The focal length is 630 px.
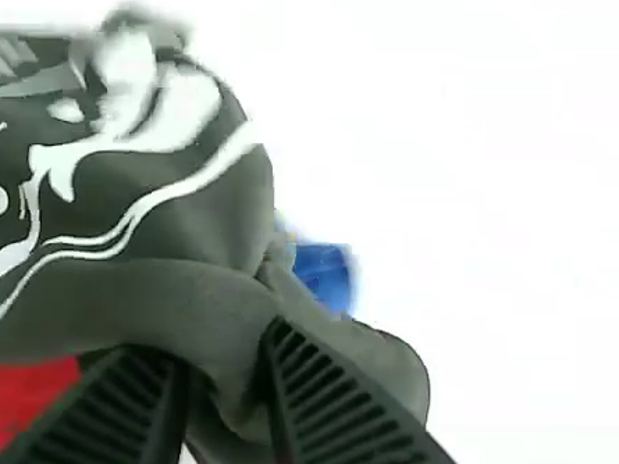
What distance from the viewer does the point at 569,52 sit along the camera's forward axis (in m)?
0.292

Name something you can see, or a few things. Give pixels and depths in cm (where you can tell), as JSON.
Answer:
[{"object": "blue shirt", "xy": [323, 270], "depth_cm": 28.4}, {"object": "dark grey shirt", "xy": [95, 234]}]

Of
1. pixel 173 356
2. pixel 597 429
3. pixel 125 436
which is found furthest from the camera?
pixel 597 429

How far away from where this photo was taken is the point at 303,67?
0.309 meters

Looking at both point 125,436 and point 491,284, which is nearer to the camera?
point 125,436

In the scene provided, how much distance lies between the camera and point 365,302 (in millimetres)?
301

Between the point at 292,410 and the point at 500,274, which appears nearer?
the point at 292,410

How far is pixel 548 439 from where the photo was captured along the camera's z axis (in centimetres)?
28.7

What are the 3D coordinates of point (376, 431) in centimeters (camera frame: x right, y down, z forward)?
(1.0, 2.9, 9.3)

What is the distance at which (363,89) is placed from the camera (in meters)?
0.305

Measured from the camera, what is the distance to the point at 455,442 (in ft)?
0.960

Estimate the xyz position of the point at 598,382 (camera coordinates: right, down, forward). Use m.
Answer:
(0.126, 0.066, 0.285)

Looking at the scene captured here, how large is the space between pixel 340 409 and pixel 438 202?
0.211 meters

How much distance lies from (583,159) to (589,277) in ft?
0.172

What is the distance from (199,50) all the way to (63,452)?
0.264 metres

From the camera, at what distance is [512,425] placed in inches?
11.40

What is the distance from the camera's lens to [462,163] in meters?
0.297

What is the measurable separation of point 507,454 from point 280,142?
178 millimetres
